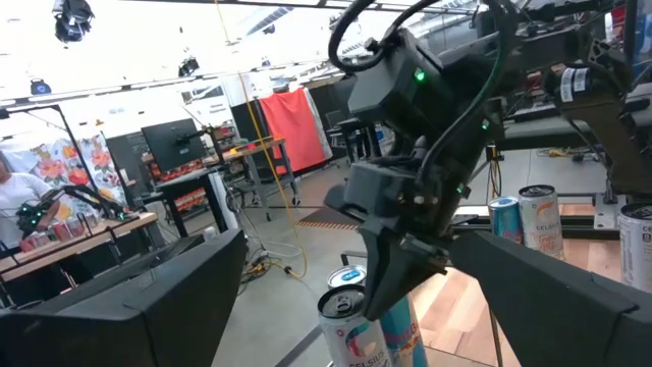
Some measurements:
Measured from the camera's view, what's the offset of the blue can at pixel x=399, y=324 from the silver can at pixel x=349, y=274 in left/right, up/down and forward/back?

51 millimeters right, 41 millimeters down, 53 millimeters back.

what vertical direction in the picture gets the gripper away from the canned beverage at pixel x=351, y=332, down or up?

Up.

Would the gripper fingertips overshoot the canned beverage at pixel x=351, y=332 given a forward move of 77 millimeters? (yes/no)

No.

